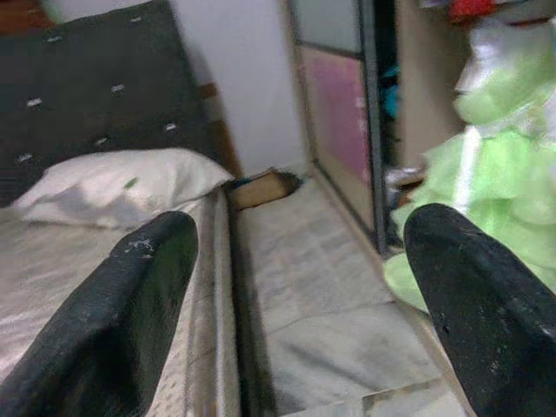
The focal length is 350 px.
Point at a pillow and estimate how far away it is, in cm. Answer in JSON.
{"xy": [112, 187], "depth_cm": 94.3}
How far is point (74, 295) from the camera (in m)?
0.063
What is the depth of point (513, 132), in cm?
64.6
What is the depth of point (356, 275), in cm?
115.4
